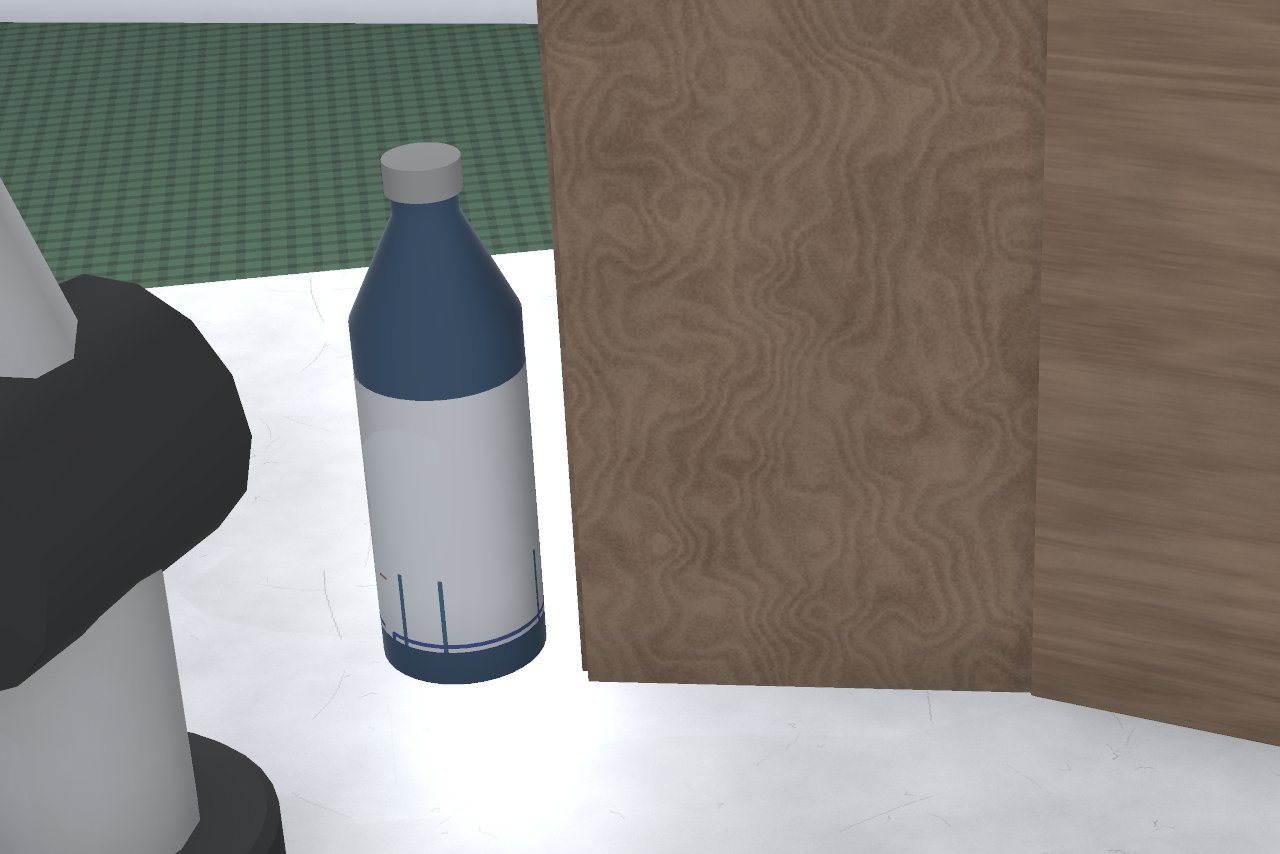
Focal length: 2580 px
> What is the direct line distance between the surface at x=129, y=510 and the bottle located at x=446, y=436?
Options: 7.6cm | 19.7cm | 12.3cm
19.7cm
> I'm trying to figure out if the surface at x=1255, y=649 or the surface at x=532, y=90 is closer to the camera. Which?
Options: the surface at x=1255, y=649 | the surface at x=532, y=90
the surface at x=1255, y=649
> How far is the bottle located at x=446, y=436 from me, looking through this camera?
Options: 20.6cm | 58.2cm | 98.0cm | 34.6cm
98.0cm
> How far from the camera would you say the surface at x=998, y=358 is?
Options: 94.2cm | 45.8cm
94.2cm
